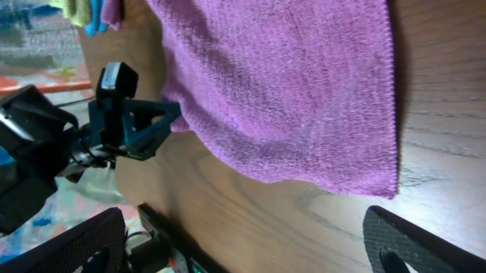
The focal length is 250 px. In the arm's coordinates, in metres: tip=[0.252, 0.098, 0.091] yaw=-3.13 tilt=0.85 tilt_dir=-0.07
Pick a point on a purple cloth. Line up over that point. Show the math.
Purple cloth: pixel (279, 83)
Going straight down, the gripper lands at: (363, 151)
Offset right in the image ≈ -0.076 m
Offset up in the image ≈ 0.033 m
Image right, in the arm's axes = (cos(yaw), sin(yaw)) = (cos(-3.13), sin(-3.13)) = (-1.000, -0.012)
Image up, in the arm's axes = (-sin(yaw), cos(yaw)) = (0.012, -1.000)
Move = offset right × image right + offset up × image up = -0.076 × (-1.000, -0.012) + 0.033 × (0.012, -1.000) = (0.076, -0.032) m
Goal = tip + move = (0.252, 0.098) + (0.076, -0.032) = (0.328, 0.066) m
Distance to move = √(0.076² + (-0.032)²) = 0.082 m
Lined up to begin with (within 0.02 m)? 0.082 ≥ 0.02, so no
